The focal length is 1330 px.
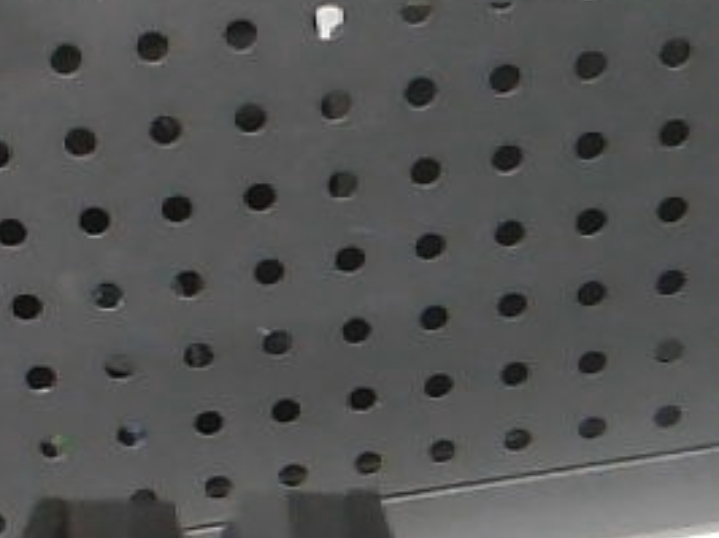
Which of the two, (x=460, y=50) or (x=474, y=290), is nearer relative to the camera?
(x=460, y=50)

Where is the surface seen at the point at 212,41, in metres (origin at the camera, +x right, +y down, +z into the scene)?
(-0.026, -0.040, 0.235)

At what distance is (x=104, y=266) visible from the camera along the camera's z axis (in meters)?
0.25

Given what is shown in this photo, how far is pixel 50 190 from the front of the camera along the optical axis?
241 mm

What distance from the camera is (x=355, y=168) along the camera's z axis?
0.25m

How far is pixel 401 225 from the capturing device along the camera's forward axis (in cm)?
25.7

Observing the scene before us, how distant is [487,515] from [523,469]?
0.043 ft

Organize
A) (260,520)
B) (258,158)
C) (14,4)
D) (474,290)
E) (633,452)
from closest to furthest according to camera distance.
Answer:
1. (260,520)
2. (14,4)
3. (258,158)
4. (474,290)
5. (633,452)

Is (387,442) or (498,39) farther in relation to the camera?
(387,442)

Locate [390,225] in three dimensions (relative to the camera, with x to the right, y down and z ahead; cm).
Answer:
(0.6, -0.8, 25.6)

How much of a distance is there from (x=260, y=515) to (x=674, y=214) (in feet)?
0.60

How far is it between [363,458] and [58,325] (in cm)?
7.2

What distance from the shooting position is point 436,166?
255mm

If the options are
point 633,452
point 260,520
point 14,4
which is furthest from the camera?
point 633,452

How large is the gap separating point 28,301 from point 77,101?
4.4 centimetres

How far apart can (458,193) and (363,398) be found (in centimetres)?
4.9

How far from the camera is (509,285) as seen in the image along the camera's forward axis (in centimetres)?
26.7

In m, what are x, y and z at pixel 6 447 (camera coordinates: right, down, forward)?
(-0.070, 0.036, 0.262)

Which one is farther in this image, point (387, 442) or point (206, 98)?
point (387, 442)

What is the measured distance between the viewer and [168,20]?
0.23 meters

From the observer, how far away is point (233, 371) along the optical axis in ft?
0.87

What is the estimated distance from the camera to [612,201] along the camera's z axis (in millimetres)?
263

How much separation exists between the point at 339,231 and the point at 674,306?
0.232 feet
